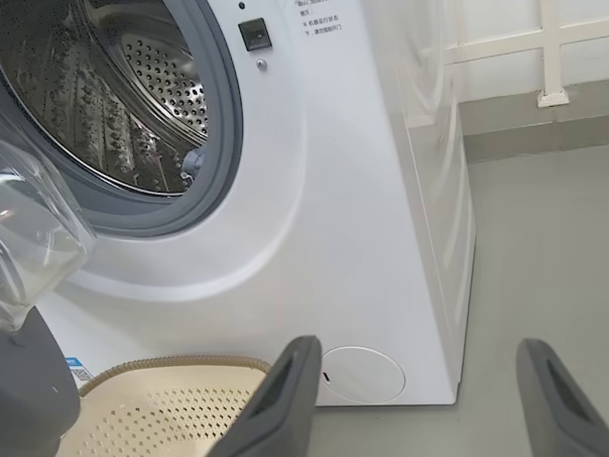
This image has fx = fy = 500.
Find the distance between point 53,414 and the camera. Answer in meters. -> 0.309 m
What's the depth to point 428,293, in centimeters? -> 46.0 cm
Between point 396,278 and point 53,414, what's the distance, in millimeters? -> 284 mm
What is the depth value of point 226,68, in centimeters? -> 42.8 cm
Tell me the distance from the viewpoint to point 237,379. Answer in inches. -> 23.1 in
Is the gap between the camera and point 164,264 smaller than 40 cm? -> no
